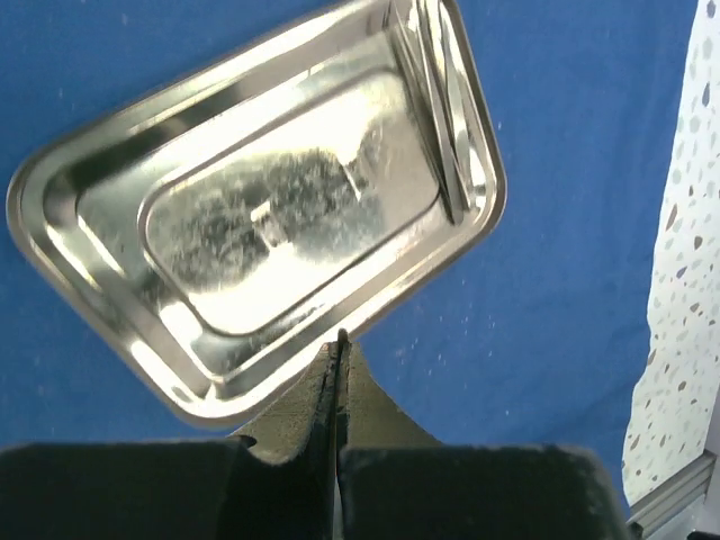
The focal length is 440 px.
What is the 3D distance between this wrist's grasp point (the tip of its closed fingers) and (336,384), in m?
0.046

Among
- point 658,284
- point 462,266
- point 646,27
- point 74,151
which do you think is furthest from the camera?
point 658,284

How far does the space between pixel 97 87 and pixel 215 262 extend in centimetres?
9.1

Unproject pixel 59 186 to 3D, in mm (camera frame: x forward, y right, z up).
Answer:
(182, -129, 37)

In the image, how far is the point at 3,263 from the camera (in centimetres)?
18.1

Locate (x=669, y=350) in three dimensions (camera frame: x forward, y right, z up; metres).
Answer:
(0.519, 0.362, -0.092)

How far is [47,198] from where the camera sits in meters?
0.181

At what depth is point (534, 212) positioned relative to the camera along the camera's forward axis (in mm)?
331

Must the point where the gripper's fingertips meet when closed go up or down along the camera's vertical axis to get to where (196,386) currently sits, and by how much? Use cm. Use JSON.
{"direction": "down", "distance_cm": 3.6}

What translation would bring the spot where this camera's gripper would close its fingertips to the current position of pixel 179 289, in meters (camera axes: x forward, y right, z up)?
(0.069, -0.085, 0.016)

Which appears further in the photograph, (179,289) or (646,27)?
(646,27)

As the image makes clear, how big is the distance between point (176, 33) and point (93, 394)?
0.565 ft

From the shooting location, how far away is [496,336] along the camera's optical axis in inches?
13.64

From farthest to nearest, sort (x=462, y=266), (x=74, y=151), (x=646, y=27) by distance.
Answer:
(x=646, y=27)
(x=462, y=266)
(x=74, y=151)

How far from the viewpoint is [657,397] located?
0.539 meters

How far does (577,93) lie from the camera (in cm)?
32.1

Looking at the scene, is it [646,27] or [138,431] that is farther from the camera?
[646,27]

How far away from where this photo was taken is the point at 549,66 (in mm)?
300

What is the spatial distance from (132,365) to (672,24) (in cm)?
46.0

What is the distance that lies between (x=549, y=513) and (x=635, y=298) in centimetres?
47.8

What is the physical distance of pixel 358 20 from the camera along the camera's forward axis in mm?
224

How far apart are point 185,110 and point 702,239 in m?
0.538

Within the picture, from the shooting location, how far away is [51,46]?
0.557 ft

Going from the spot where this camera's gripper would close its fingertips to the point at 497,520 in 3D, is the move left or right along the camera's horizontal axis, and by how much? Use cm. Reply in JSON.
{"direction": "right", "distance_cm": 1.7}

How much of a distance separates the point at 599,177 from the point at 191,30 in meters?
0.317

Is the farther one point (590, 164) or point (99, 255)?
point (590, 164)

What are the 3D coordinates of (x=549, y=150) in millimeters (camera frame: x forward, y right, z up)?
(322, 135, 91)
